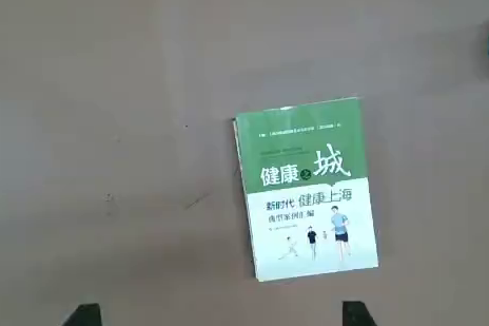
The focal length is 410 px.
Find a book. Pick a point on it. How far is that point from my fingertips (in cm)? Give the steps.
Where the fingertips would meet: at (225, 304), depth ≈ 15.6 cm
Book: at (301, 153), depth ≈ 57.1 cm
Ahead = object depth - fingertip depth = 57.1 - 15.6 = 41.5 cm
Right of the fingertips ≈ 8.4 cm
Down from the fingertips ≈ -6.5 cm
Total distance = sqrt(ahead^2 + right^2 + down^2) = sqrt(41.5^2 + 8.4^2 + (-6.5)^2) = 42.8 cm
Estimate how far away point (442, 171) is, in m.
0.62
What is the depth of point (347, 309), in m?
0.14
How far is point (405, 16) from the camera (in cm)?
60.8
